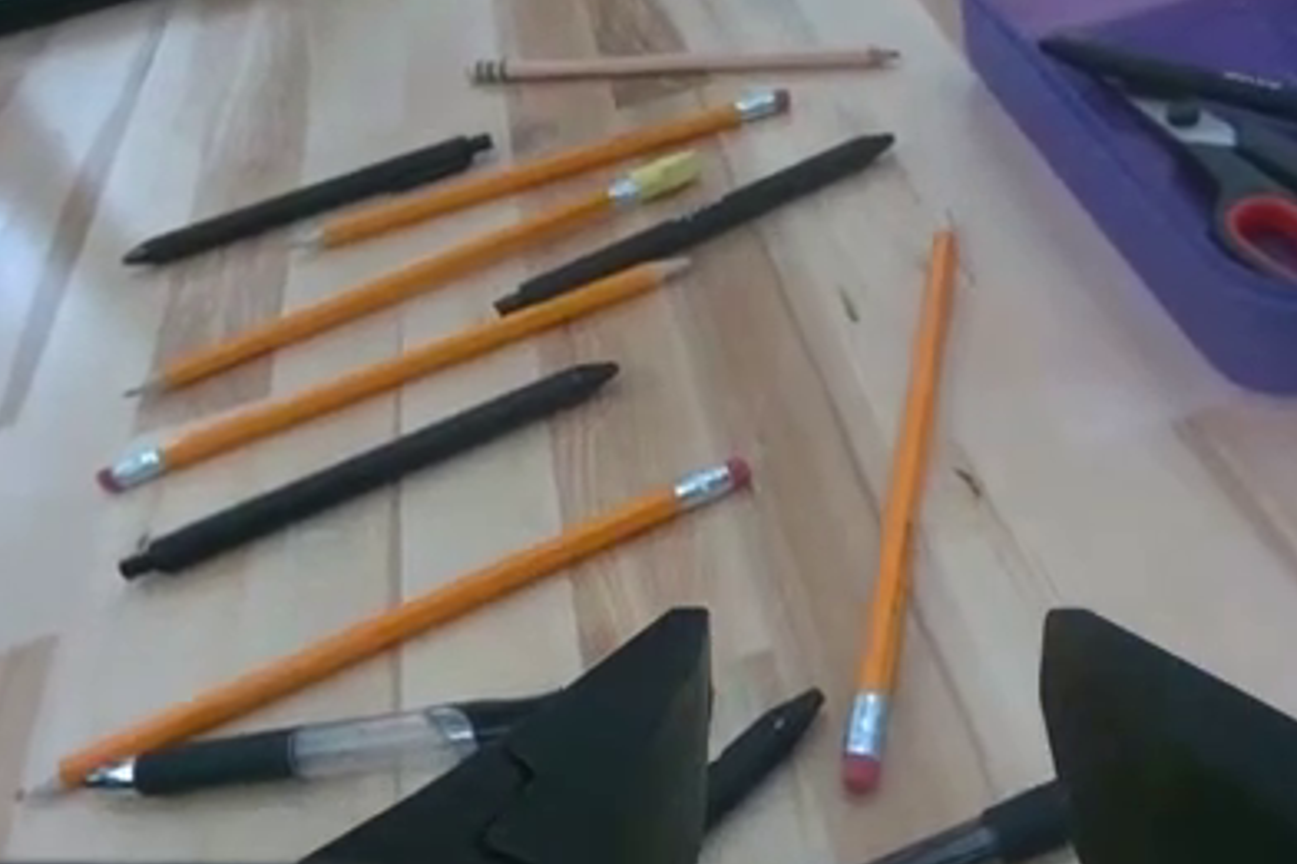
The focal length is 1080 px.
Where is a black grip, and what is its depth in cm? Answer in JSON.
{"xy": [183, 769], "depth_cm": 23.7}
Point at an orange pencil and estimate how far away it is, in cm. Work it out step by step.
Position in the image: (600, 534)
Edge pixels: (23, 794), (745, 469)
Size in the image = √((745 - 23)² + (794 - 469)²) = 792 px
True size ≈ 18.7 cm
Distance = focal length · true size / size in the image = 1080 · 18.7 / 792 = 25.5 cm
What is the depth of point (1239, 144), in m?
0.324
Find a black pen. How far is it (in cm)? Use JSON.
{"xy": [438, 160], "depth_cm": 40.9}
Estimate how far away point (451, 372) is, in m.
0.328
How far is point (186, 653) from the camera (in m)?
0.270
